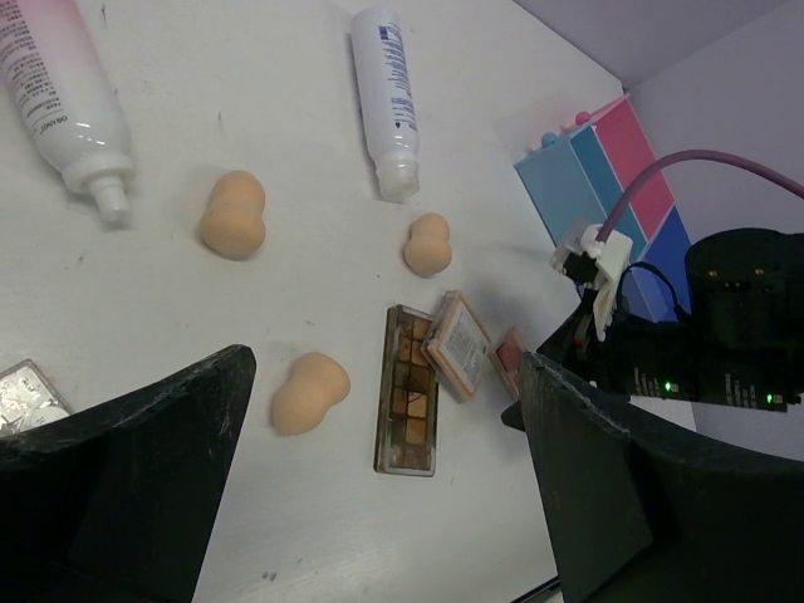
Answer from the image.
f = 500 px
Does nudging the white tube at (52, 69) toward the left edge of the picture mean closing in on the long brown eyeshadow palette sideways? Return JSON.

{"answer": "no"}

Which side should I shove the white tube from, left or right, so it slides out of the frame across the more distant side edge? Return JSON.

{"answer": "left"}

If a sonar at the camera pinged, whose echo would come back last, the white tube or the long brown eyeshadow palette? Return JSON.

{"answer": "the long brown eyeshadow palette"}

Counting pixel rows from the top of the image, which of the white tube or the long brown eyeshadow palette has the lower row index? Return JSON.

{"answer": "the white tube"}

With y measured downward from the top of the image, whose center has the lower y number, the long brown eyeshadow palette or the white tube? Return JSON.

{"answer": "the white tube"}

